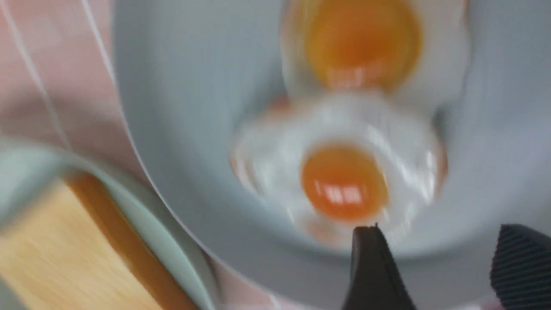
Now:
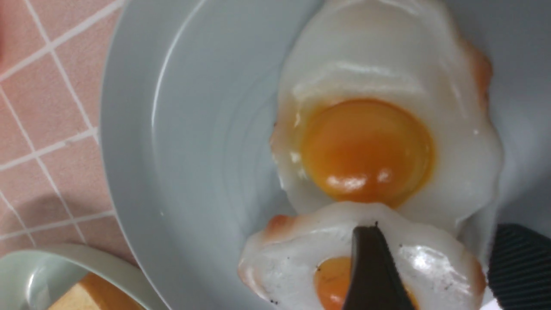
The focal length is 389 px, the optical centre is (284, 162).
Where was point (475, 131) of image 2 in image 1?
[460, 38]
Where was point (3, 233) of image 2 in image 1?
out of view
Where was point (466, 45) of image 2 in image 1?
out of view
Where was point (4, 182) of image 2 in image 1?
out of view
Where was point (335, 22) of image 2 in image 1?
out of view
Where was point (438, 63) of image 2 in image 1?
out of view
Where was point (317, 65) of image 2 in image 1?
out of view
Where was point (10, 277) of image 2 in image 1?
out of view
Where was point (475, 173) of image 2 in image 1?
[455, 74]
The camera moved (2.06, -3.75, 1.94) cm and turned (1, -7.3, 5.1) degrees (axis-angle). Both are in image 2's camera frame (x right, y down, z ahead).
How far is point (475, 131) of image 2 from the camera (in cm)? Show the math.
Same point in image 1: (460, 38)
Lens distortion: small
With the camera's turn undone = (460, 38) rotated by (-1, 7.3, -5.1) degrees = (510, 19)
Shift in y = 19 − 131 = -112 px
Pixels from centre = 19 − 162 = -143 px
Depth = (focal length × move down − pixels from centre × move ahead) / shift = (389 × (-3.75) − (-143) × 1.94) / (-112) = (-1458.75 − (-277.42)) / (-112) = -1181.33 / (-112) = 10.5 cm
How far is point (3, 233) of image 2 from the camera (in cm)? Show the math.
Same point in image 1: out of view, so can't triangulate
Estimated depth ≈ 24.4 cm
